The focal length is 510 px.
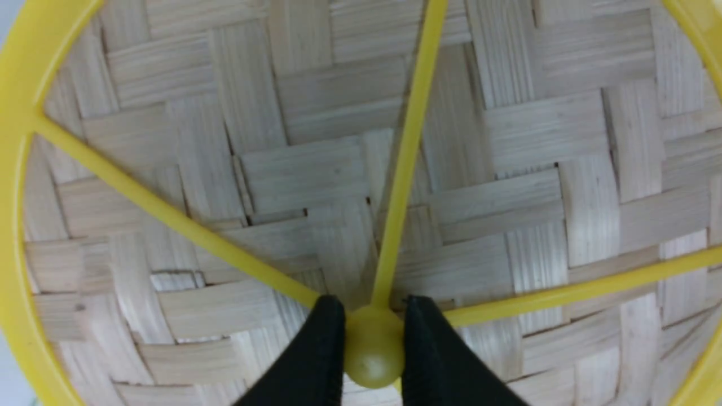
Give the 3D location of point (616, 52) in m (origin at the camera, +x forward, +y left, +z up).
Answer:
(0.112, -0.056, 0.034)

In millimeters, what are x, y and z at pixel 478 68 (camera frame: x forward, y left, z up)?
(112, -25, 31)

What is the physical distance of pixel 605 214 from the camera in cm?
11.8

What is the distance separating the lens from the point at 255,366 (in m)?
0.124

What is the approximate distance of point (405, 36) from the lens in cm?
10.8

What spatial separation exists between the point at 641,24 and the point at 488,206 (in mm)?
51

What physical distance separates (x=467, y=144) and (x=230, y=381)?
0.269 ft

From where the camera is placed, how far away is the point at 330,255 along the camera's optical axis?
0.117m

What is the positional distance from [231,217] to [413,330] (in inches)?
1.88

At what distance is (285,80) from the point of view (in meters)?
0.110

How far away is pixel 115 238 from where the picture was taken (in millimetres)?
120

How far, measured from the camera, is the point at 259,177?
113mm

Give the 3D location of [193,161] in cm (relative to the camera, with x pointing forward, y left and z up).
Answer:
(11.4, 3.8, 1.1)

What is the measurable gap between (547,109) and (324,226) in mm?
56

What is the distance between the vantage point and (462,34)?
0.359 feet

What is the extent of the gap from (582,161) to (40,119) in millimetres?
123

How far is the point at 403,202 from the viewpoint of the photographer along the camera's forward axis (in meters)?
0.115

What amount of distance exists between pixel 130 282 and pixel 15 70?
54mm
